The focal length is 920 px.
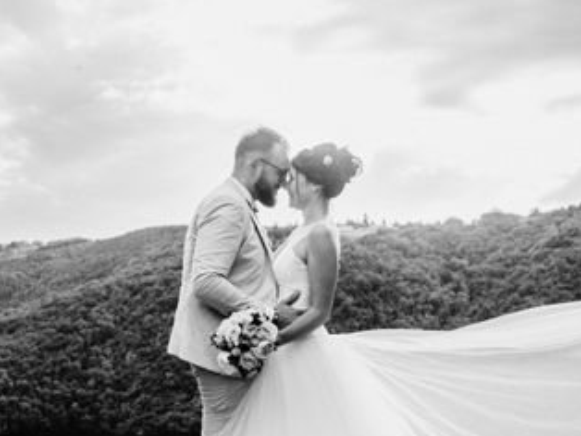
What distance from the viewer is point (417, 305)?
32.1m

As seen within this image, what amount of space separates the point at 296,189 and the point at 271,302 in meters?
0.49

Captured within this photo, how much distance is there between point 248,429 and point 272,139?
3.29 ft

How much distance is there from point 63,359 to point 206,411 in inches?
1531

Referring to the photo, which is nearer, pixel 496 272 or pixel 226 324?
pixel 226 324

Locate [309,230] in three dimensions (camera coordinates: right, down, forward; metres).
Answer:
(0.06, 0.04, 3.22)

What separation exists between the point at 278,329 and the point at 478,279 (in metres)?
33.1

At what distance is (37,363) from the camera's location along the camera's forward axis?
41.3 m

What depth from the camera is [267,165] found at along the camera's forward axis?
10.5ft

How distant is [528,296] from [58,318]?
881 inches

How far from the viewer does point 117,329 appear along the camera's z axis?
39745 millimetres

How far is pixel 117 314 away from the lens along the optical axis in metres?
39.6

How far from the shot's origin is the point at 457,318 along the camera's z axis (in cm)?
3114

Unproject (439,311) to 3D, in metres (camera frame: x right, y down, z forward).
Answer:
(4.90, 3.13, 31.43)

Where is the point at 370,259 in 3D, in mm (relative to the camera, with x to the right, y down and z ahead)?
(3027, 1603, 35766)

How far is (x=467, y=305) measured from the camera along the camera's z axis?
33.1 m

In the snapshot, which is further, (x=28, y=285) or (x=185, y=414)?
(x=28, y=285)

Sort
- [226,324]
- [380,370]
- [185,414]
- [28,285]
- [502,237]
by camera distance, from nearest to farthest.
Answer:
1. [226,324]
2. [380,370]
3. [185,414]
4. [502,237]
5. [28,285]

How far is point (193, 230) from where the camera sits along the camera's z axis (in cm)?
305

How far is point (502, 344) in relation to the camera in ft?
11.4

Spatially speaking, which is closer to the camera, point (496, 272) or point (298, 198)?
point (298, 198)

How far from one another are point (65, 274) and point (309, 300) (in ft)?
190

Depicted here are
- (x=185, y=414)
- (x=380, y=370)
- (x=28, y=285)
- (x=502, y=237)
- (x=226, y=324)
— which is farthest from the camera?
(x=28, y=285)
